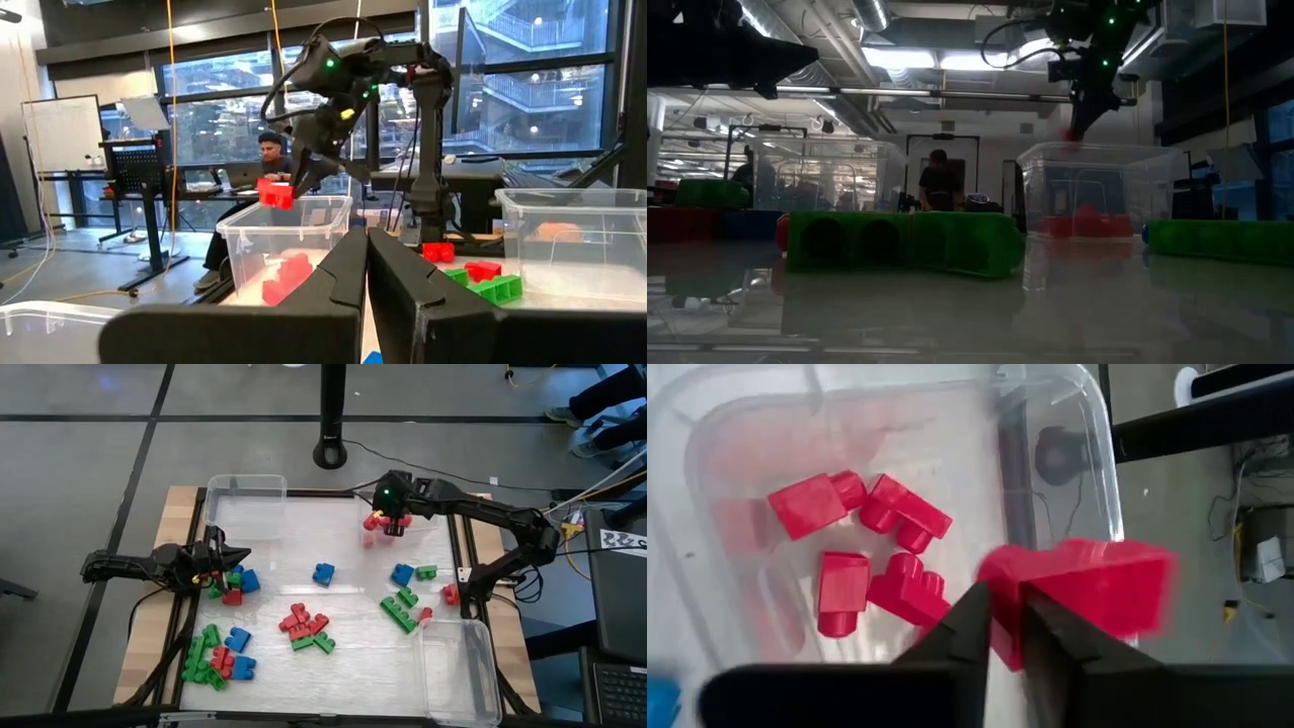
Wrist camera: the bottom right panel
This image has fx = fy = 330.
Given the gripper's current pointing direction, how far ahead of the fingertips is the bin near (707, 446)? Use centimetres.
12.5

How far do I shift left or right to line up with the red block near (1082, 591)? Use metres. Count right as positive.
0.025

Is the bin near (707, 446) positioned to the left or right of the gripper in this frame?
left

